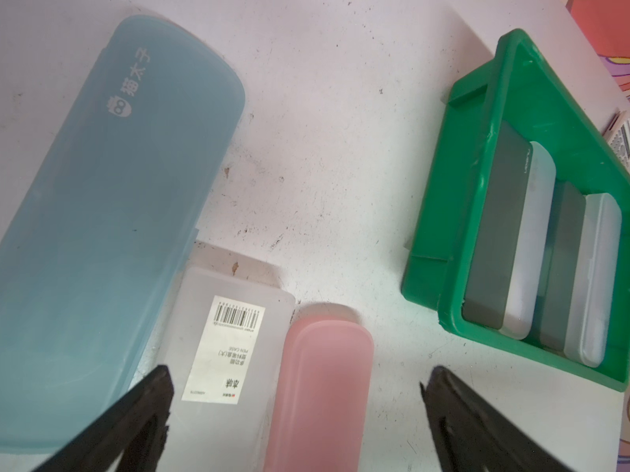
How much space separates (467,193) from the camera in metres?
0.215

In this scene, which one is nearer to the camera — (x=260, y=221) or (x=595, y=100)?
(x=260, y=221)

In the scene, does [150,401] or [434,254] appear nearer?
[150,401]

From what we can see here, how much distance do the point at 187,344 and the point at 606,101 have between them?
0.736 meters

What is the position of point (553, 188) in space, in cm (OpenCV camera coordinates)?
(29.8, -5.6, 35.2)

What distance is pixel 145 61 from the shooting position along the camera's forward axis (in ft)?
0.443

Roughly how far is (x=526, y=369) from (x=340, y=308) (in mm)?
316

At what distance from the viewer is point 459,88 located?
27.1 cm

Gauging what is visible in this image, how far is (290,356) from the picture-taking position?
0.628ft

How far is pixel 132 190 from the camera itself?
0.134 m

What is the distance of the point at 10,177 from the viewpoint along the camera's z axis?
0.123 meters

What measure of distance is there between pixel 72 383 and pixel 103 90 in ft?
0.458

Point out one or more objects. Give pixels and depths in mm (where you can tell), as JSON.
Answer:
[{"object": "translucent blue plastic case", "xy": [83, 245], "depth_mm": 125}, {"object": "frosted clear plastic case", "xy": [230, 368]}]

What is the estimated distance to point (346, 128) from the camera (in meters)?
0.223

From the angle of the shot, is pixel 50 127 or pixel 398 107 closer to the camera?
pixel 50 127

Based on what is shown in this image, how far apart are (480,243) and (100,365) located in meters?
0.309

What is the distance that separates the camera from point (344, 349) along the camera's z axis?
0.666 ft

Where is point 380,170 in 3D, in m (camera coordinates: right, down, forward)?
(0.057, -0.055, 0.241)
